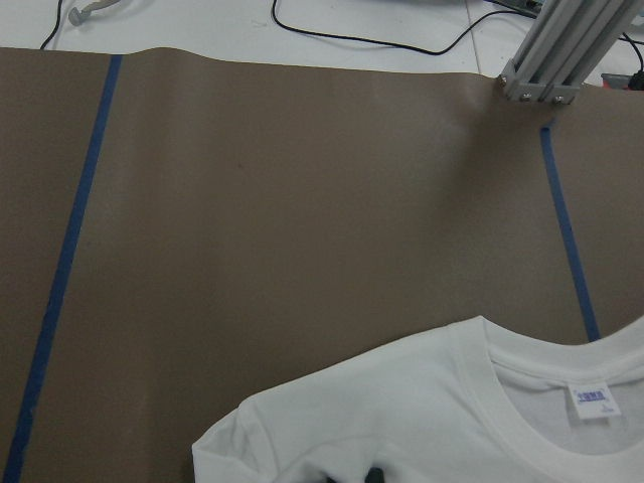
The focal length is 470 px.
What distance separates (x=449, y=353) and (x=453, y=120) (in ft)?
0.718

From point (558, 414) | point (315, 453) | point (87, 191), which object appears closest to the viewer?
point (315, 453)

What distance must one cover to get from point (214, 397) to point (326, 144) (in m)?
0.227

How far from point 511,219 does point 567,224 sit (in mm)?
49

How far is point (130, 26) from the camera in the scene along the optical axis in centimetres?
58.7

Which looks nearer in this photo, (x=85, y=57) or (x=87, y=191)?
(x=87, y=191)

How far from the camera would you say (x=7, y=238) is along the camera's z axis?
1.145 ft

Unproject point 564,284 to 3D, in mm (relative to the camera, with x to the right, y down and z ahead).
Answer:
(193, 32, 375)

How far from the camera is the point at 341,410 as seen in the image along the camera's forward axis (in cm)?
31.6

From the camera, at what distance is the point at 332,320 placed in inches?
13.57

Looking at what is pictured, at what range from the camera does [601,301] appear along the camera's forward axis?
1.219 feet

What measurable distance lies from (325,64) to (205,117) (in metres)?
0.240

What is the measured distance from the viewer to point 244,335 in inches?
13.15

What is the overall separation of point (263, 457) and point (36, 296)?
196 mm

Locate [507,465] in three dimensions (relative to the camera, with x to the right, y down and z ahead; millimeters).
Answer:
(122, 146, 308)

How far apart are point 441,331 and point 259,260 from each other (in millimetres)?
147

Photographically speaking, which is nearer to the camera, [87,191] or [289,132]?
[87,191]

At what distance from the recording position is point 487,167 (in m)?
0.416

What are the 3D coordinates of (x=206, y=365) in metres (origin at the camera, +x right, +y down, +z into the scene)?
(-0.080, 0.084, 0.323)

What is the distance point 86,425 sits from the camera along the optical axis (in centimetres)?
30.0

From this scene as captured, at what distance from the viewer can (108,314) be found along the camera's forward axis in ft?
1.089

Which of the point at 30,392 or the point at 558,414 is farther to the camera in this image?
the point at 558,414

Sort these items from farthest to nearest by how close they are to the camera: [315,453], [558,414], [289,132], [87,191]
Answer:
[289,132] > [87,191] > [558,414] > [315,453]
